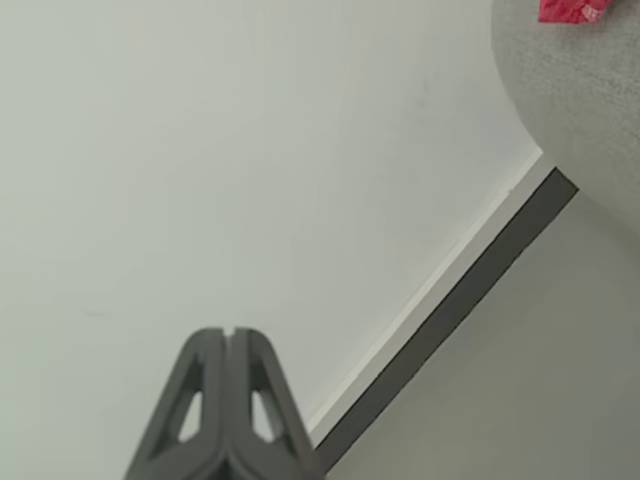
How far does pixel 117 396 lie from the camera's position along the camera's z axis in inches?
30.67

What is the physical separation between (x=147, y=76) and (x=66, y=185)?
0.132 metres

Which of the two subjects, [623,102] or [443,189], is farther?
[443,189]

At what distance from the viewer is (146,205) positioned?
2.253ft

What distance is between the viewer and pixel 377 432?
85.7 centimetres

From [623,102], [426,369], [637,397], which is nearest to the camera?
[623,102]

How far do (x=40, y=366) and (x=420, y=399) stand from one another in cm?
43.7

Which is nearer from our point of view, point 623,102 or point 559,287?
point 623,102

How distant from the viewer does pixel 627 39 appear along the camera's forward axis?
309mm

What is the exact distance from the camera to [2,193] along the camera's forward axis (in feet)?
2.141

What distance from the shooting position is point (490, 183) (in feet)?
2.481

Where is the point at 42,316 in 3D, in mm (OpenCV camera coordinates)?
(-297, 80, 717)

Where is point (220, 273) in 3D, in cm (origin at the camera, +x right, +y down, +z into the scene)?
(-10.6, 3.5, 73.7)

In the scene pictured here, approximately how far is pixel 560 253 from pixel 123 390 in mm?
499

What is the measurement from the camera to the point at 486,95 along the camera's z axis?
0.711 metres

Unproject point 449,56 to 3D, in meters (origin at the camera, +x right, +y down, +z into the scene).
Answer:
(0.117, -0.169, 0.687)

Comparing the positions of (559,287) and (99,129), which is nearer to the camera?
(99,129)

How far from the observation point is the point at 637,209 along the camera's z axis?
0.354 metres

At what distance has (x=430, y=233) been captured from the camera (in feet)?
2.520

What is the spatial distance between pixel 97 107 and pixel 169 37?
9.1 cm

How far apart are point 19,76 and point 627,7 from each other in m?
0.497

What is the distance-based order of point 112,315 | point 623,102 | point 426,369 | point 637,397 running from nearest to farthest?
point 623,102 < point 637,397 < point 112,315 < point 426,369

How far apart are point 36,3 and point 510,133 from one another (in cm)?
46.2
